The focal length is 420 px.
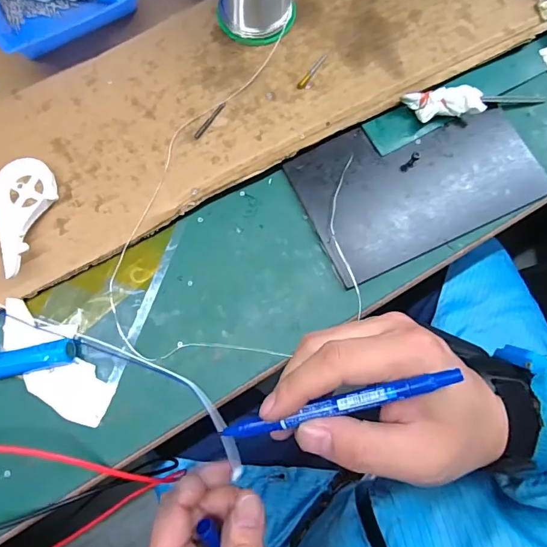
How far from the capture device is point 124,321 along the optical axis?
1.034 ft

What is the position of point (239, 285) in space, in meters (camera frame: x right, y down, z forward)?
(-0.027, 0.009, 0.327)

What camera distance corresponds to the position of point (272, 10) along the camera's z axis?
33.6 cm

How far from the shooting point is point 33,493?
0.295m

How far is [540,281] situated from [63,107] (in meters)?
0.915

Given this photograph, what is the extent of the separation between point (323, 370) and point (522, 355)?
0.143 meters

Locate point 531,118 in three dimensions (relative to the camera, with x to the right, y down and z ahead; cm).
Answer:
(22.0, -13.3, 36.5)

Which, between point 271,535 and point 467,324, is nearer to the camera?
point 271,535

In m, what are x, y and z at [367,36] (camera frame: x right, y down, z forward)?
(0.081, -0.206, 0.360)

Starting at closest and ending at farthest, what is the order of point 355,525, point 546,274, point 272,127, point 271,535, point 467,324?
point 355,525 → point 272,127 → point 271,535 → point 467,324 → point 546,274

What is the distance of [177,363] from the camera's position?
1.028 feet

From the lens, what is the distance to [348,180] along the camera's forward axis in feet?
1.113

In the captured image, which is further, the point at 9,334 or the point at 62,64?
the point at 62,64

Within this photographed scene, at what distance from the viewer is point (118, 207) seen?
0.326 metres

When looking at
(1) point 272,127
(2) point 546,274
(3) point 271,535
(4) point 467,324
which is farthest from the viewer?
(2) point 546,274

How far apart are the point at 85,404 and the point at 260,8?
1.104 ft

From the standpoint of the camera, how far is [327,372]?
0.211 meters

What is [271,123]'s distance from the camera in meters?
0.342

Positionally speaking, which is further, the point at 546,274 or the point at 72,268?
the point at 546,274

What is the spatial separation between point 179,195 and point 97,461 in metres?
0.205

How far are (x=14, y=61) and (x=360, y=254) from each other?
0.334 m

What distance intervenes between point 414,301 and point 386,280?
20.5cm

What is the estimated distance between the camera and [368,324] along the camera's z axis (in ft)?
0.784
